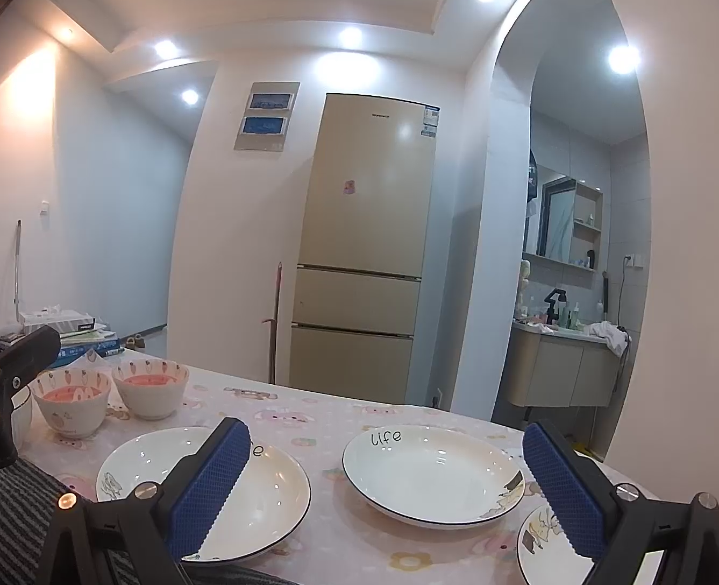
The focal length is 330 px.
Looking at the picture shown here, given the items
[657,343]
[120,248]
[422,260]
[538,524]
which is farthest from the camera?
[120,248]

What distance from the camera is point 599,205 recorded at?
1856 millimetres

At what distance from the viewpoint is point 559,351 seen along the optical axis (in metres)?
1.465

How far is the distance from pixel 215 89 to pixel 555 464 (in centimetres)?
250.6

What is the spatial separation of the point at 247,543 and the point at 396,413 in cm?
37.4

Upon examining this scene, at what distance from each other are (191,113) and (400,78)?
7.070 ft

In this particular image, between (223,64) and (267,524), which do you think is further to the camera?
(223,64)

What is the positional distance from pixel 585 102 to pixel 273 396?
7.891 ft

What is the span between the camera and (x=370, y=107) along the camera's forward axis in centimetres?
133.6

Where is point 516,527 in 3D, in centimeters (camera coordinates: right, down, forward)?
(15.4, 23.3, 24.0)

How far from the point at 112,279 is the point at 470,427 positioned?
331.5cm

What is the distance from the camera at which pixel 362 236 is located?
136.5 centimetres

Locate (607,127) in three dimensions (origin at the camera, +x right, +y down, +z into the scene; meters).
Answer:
(1.740, -1.267, 1.664)

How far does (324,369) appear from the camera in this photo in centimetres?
138.3

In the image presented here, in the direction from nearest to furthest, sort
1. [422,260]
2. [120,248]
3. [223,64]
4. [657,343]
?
[657,343] → [422,260] → [223,64] → [120,248]

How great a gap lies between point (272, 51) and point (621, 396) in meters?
3.272

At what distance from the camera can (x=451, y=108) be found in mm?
1850

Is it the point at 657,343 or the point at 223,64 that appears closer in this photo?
the point at 657,343

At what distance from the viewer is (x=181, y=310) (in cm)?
186.1

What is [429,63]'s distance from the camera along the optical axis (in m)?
1.821

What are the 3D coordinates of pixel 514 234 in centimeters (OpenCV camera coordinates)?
(73.4, -29.2, 144.7)

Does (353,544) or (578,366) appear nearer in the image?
(353,544)

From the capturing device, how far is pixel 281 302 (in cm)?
170.6
